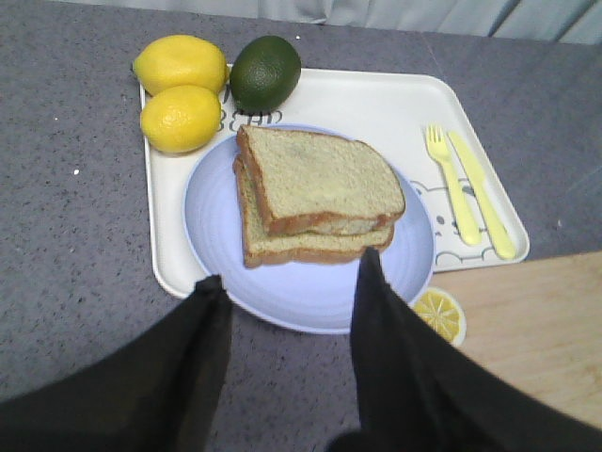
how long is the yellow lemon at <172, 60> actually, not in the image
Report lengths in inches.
3.5
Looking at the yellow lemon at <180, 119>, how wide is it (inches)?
2.7
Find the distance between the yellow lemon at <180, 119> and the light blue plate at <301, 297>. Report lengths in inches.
7.3
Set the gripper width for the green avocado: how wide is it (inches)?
3.2
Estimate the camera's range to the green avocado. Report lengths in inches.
17.7
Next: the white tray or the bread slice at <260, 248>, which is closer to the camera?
bread slice
